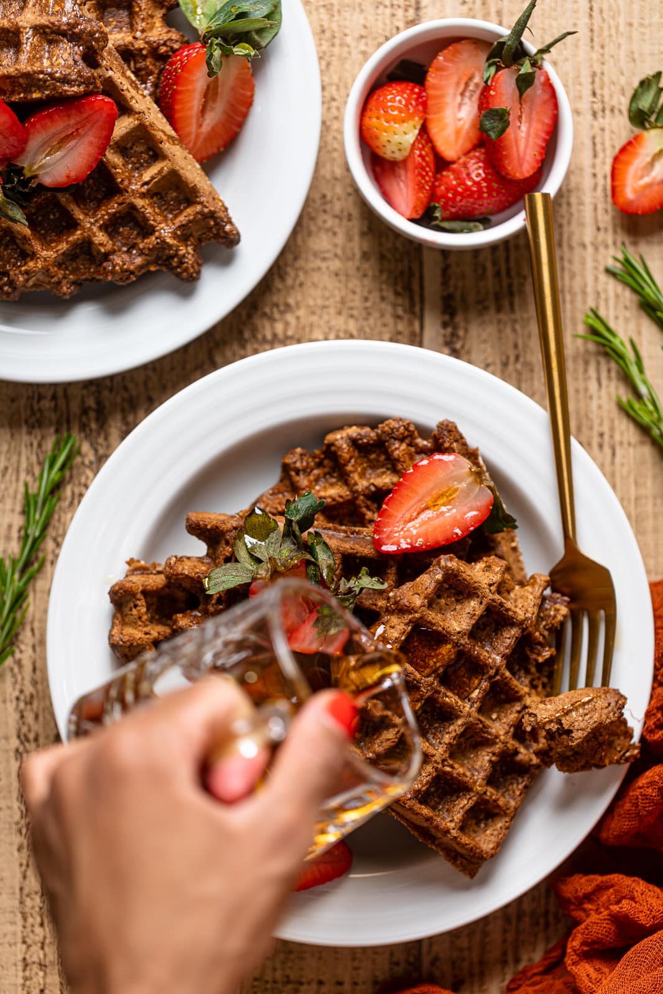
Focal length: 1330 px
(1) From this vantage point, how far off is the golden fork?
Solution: Somewhere near 54.6 cm.
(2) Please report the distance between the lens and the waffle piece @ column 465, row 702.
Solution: Around 51.5 cm.
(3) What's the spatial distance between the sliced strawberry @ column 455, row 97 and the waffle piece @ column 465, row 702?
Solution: It's about 24.6 cm.
